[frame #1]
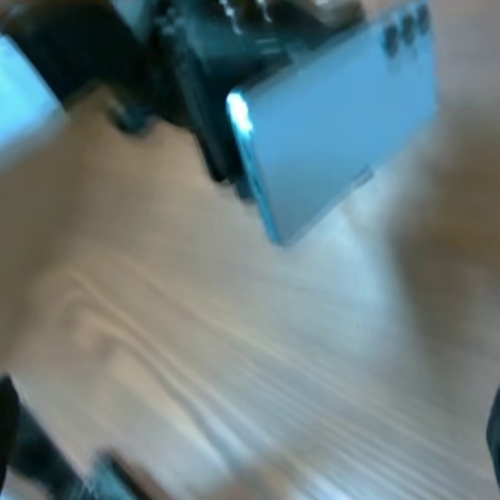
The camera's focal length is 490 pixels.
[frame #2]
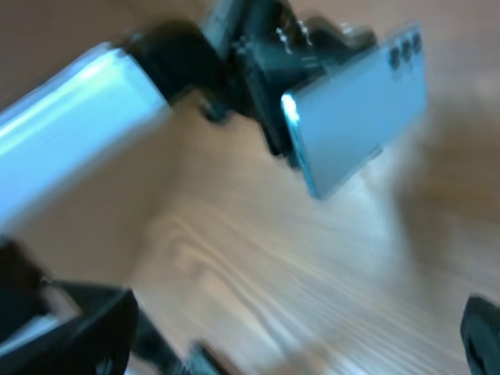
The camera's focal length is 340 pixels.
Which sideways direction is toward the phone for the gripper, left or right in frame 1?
Right.
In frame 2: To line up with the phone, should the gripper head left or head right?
Right.
